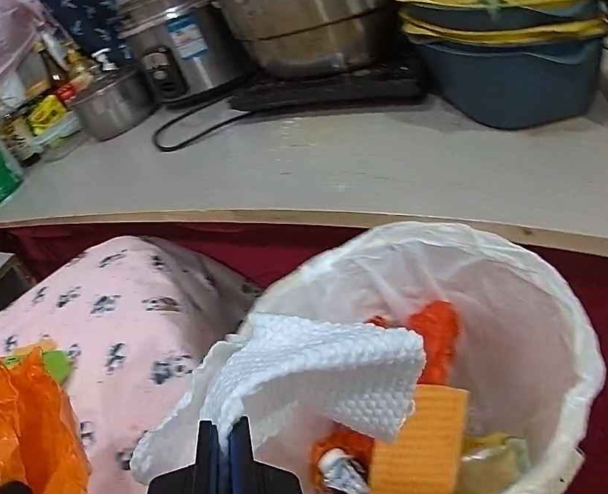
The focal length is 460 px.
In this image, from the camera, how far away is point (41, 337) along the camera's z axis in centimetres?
44.8

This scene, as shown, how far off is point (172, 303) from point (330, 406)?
31.9 cm

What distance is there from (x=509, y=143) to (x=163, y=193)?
0.40 m

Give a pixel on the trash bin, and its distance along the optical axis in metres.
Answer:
(569,359), 0.249 metres

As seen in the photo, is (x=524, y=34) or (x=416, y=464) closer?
(x=416, y=464)

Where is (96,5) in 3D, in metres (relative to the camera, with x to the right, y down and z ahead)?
(-0.531, -0.702, 1.058)

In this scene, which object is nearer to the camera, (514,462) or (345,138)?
(514,462)

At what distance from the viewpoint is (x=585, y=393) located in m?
0.21

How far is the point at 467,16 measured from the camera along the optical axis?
0.35m

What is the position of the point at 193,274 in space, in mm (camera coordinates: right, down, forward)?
(-148, 36, 604)

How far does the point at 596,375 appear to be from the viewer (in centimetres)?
21.9

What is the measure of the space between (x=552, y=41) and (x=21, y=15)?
1.35 m

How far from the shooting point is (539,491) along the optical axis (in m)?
0.18

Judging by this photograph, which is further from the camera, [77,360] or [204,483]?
[77,360]

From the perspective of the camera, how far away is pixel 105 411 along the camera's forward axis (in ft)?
1.08

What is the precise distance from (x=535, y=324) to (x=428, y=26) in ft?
0.96

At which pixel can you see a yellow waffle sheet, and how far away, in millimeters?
[417,455], 310 millimeters

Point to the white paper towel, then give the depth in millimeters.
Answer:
[318,366], 133 millimeters

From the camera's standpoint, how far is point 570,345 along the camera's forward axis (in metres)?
0.25

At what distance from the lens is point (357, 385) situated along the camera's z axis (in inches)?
5.52
